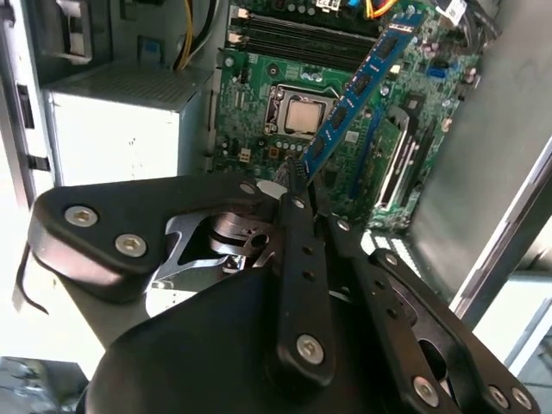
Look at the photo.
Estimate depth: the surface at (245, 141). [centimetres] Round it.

About 37 cm from the camera.

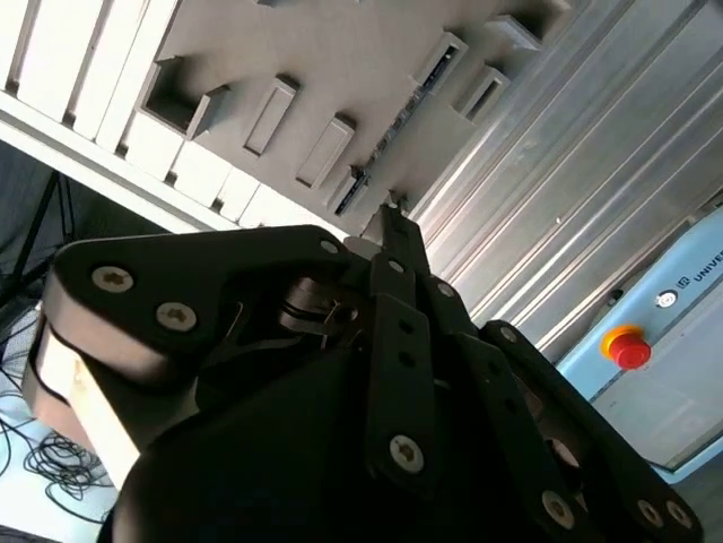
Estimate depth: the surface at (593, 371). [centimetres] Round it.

About 39 cm from the camera.

